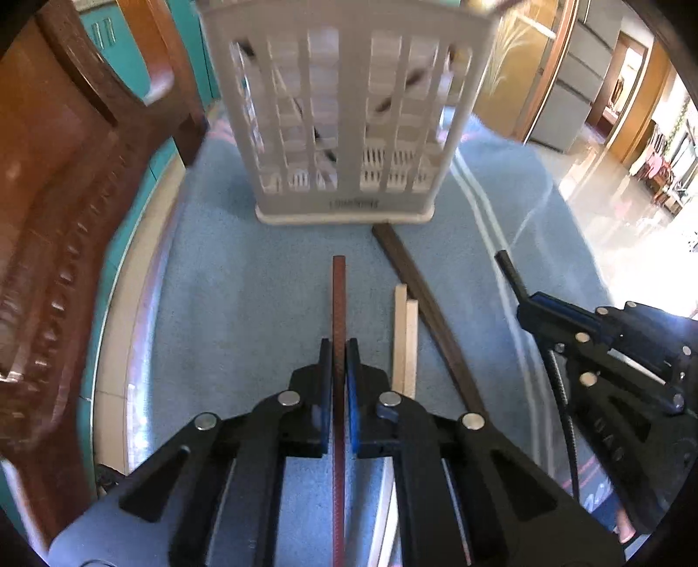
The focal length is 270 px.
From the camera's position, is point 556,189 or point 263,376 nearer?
point 263,376

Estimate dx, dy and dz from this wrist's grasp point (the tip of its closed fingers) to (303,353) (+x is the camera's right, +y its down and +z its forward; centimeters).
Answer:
(-1.8, 0.5, 1.1)

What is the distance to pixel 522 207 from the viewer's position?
194 mm

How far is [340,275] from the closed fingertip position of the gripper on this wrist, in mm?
42

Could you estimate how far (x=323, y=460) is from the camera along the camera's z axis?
11.4cm

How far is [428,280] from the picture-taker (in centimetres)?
16.6

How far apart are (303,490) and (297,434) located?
2.74 inches

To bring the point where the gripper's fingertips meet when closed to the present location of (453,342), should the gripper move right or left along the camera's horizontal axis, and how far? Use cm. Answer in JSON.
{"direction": "right", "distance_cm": 6.8}

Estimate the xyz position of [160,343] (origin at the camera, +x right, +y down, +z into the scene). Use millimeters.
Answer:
(-99, 35, 124)

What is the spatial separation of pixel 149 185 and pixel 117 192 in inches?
34.81

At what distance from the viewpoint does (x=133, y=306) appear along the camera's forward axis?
58.0cm

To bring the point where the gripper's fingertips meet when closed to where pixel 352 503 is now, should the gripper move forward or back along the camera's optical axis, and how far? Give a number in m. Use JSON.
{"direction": "back", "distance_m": 0.029}

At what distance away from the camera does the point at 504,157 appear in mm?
211

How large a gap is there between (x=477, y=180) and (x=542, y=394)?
188 millimetres

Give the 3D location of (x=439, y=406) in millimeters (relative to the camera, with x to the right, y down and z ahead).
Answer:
(55, 68, 127)

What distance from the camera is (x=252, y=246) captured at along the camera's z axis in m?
0.176

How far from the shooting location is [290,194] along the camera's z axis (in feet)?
0.548

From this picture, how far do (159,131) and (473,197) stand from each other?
0.258m

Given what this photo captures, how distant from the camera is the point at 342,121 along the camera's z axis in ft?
0.394

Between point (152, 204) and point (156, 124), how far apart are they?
828mm

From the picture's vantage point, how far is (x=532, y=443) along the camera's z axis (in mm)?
110

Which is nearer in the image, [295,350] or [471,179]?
[295,350]

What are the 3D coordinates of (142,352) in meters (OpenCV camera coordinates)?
(-0.112, 0.041, 0.121)
